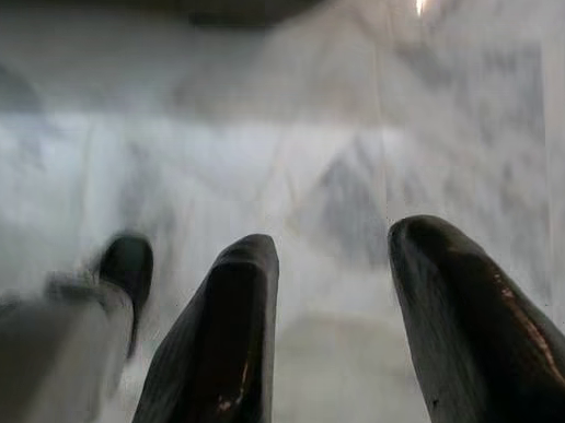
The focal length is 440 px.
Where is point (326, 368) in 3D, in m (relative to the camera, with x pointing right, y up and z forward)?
(0.073, -0.261, 0.736)

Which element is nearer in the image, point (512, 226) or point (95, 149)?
point (95, 149)

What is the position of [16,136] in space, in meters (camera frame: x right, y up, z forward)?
(-0.358, 0.102, 0.581)

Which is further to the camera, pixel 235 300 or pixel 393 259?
pixel 393 259

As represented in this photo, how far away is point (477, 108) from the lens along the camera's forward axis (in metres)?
0.818

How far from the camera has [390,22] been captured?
2.467 feet

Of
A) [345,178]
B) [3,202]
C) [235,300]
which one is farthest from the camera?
[345,178]

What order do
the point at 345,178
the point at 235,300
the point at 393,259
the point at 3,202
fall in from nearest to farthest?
the point at 235,300
the point at 393,259
the point at 3,202
the point at 345,178

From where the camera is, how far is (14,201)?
0.582 metres

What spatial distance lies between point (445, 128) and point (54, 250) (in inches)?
26.12

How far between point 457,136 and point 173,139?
1.633 feet

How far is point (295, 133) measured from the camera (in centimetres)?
70.1

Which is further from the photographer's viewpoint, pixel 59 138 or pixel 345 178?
pixel 345 178

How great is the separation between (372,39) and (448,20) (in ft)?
0.534

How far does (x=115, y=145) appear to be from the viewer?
2.027 ft

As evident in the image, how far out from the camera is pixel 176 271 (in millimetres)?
649

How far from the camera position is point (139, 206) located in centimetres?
62.9

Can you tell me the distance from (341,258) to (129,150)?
0.372m

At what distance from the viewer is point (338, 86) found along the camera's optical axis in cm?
72.3

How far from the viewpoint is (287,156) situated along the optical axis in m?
0.698

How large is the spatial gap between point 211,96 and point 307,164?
0.181 m

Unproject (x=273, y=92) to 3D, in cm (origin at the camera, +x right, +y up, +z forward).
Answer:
(-1.5, 18.6, 68.9)

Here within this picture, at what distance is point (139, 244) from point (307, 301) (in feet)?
0.919
